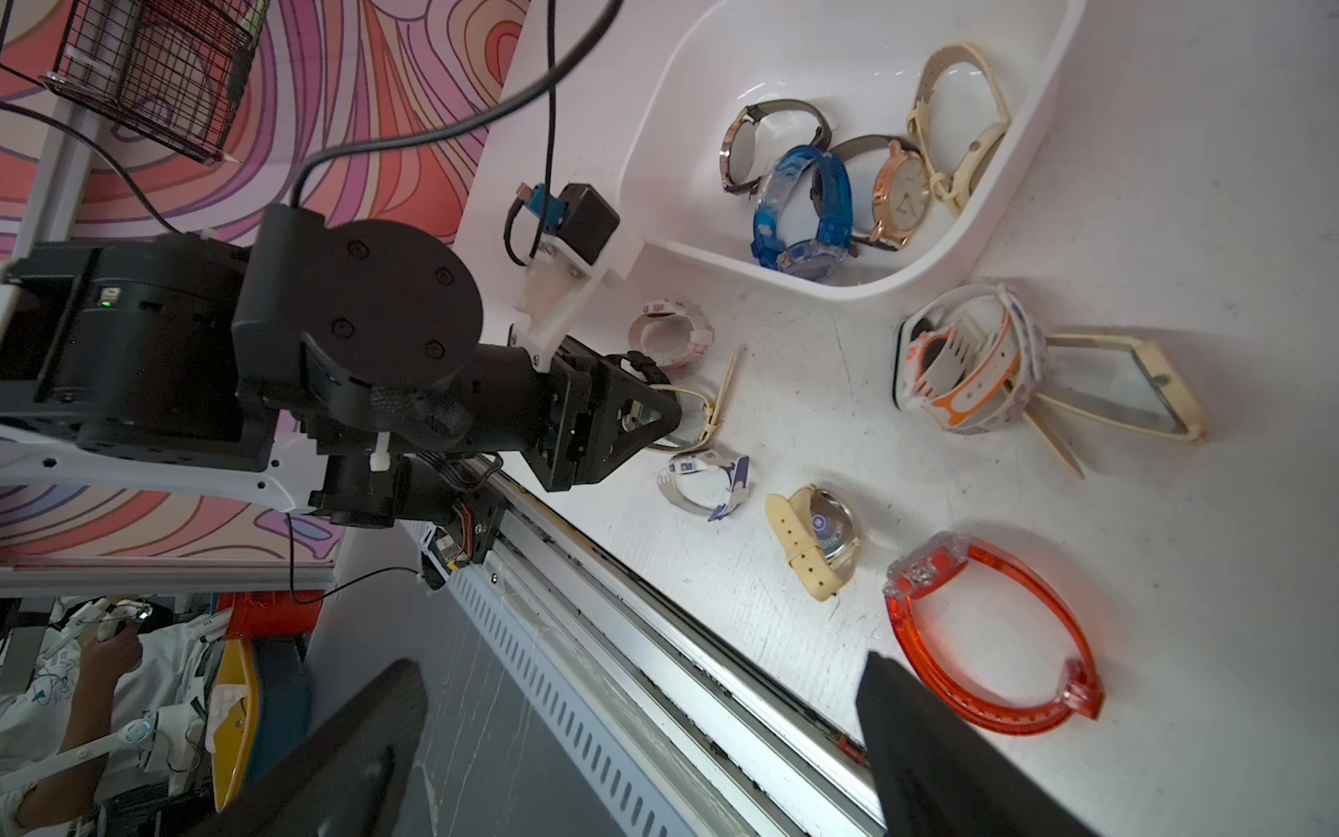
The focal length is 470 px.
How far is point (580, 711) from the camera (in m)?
0.353
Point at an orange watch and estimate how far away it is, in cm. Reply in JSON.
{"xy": [936, 562], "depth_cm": 20.4}
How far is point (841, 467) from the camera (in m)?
0.270
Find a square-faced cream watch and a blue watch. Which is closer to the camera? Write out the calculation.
Square-faced cream watch: at (950, 187), depth ~ 24.8 cm
Blue watch: at (806, 259), depth ~ 28.1 cm
Compare the depths: 24.8 < 28.1
Closer: square-faced cream watch
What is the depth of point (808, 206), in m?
0.321
